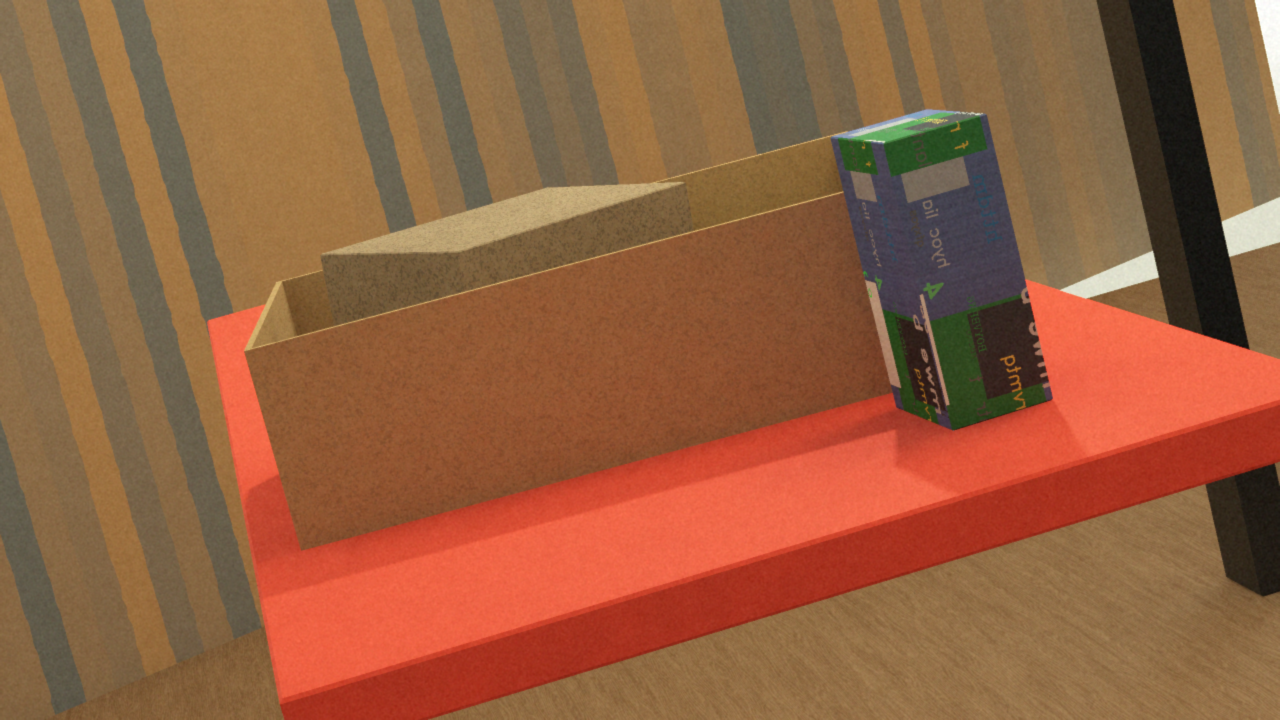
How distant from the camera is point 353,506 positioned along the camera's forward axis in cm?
154.5

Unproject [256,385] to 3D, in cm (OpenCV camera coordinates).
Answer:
(-21.8, 1.4, 153.0)

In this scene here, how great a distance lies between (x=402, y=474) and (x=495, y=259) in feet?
0.470

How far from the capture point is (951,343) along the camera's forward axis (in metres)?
1.419

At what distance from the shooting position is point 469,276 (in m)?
1.578

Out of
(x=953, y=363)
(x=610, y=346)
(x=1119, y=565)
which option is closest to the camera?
(x=953, y=363)

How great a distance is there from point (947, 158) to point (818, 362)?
0.189m

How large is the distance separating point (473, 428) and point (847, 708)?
2.378 m

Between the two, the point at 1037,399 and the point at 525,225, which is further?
the point at 525,225

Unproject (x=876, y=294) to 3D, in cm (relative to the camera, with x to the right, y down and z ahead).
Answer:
(13.0, -3.6, 148.7)

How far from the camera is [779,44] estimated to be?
598.8cm

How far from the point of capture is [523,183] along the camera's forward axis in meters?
5.582

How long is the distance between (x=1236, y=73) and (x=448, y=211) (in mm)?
2405

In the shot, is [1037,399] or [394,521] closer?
[1037,399]

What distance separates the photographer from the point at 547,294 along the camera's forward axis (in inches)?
60.37

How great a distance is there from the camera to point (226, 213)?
517.7cm

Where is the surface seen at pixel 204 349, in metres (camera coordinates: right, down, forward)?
(-0.831, -0.020, 5.147)

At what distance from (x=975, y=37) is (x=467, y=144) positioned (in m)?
1.450

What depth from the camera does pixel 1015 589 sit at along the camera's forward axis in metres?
4.199

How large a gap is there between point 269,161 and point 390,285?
367.1cm

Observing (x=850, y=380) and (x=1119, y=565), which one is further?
(x=1119, y=565)

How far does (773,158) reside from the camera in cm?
182.8

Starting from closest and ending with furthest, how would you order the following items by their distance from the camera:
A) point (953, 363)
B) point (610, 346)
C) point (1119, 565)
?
point (953, 363), point (610, 346), point (1119, 565)
